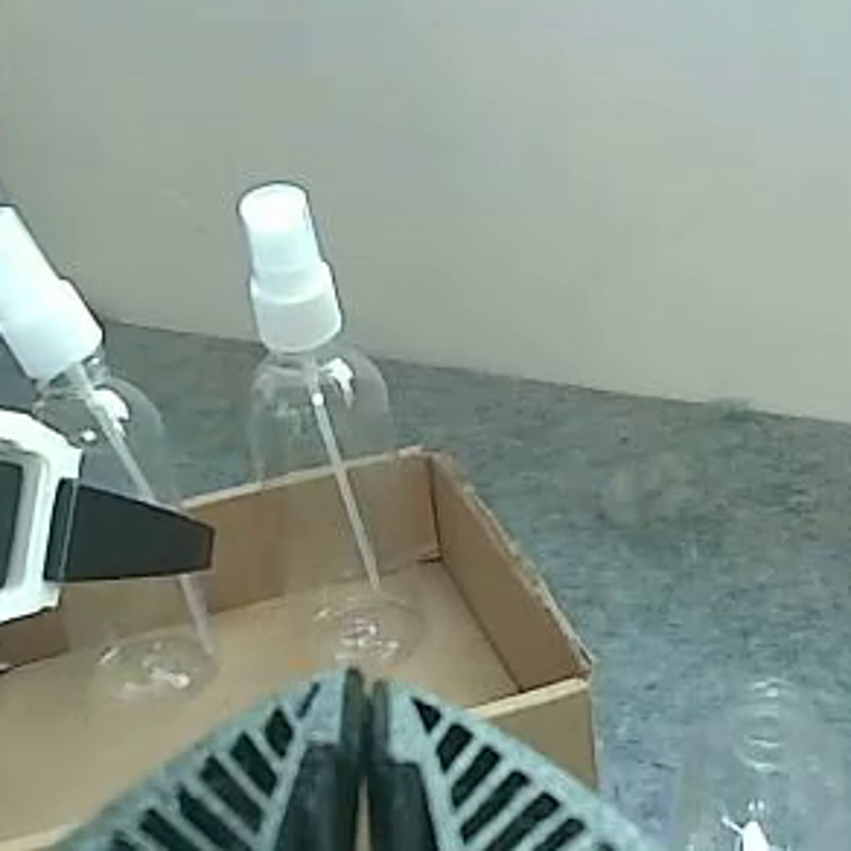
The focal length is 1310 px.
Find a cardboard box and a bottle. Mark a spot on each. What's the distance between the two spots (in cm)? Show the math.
Cardboard box: pixel (30, 747), depth ≈ 37.5 cm
Bottle: pixel (322, 397), depth ≈ 35.7 cm
Offset in the image plane ≈ 13.0 cm
Depth offset = 37.5 - 35.7 = 1.8 cm
Distance = √(offset in the image plane² + depth offset²) = √(13.0² + 1.8²) = 13.1 cm
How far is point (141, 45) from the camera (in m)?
0.61
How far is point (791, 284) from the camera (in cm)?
47.6
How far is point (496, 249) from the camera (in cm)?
54.3
